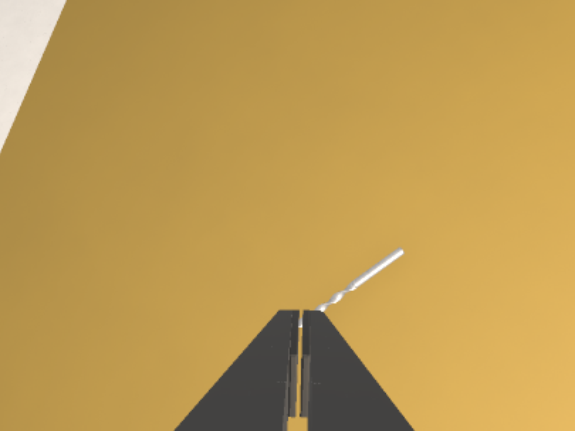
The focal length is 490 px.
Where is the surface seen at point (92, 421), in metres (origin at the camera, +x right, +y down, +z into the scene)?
(-0.095, 0.101, 0.247)

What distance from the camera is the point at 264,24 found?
293 millimetres

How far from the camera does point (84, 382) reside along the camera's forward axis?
0.832 ft

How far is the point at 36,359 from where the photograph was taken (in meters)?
0.263

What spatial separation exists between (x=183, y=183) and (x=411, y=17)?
0.522 ft

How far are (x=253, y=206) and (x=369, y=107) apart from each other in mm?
83

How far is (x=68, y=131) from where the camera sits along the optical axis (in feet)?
0.986

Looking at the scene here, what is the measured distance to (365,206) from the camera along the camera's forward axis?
0.813 feet

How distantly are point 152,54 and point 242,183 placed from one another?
0.109m

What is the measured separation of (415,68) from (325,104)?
52 millimetres

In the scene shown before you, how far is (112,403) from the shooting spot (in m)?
0.247

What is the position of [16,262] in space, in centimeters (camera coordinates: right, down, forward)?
(-15.3, 2.6, 28.2)

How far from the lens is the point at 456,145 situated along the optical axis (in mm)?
247

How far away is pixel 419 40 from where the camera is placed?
26.8cm

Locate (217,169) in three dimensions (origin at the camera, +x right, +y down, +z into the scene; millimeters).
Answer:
(-38, -26, 272)

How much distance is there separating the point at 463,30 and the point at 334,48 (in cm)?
7.2

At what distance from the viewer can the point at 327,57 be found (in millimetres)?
277
